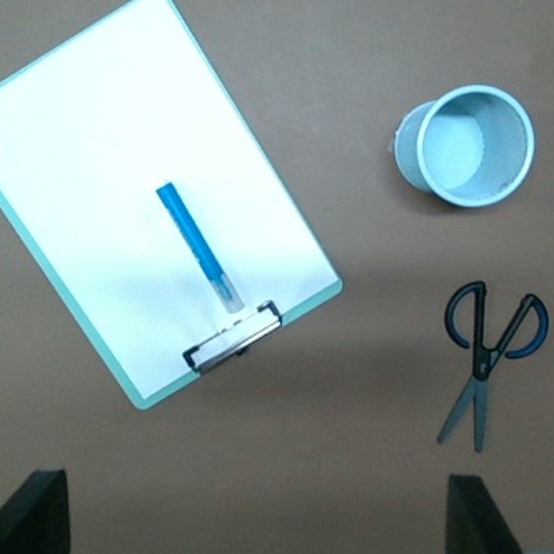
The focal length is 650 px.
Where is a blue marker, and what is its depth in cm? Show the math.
Position in the image: (226, 291)
Opposite edges: (163, 187), (237, 311)
Size in pixels = √((237 - 163)² + (311 - 187)²) = 144 px
Physical size ≈ 12.9 cm
Distance = focal length · physical size / size in pixels = 650 · 12.9 / 144 = 58.2 cm
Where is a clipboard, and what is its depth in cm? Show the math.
Position in the image: (122, 112)
Opposite edges: (51, 50), (239, 352)
Size in pixels = √((239 - 51)² + (352 - 50)²) = 356 px
Physical size ≈ 30.9 cm
Distance = focal length · physical size / size in pixels = 650 · 30.9 / 356 = 56.4 cm
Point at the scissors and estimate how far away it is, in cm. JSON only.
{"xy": [486, 357], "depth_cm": 60.4}
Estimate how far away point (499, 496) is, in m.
0.62
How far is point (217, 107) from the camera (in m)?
0.56
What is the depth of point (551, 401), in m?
0.61
